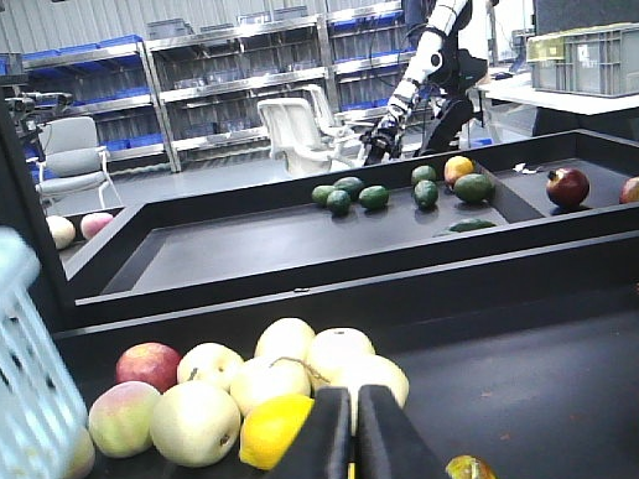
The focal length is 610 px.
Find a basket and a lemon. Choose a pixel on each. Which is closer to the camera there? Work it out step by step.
Basket: at (20, 407), depth ≈ 42.6 cm
Lemon: at (273, 423), depth ≈ 57.6 cm
Depths: 42.6 < 57.6
Closer: basket
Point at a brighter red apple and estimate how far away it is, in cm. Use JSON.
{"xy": [146, 362], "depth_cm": 72.6}
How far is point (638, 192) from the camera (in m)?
1.06
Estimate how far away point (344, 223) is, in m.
1.39
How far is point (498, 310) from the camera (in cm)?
85.5
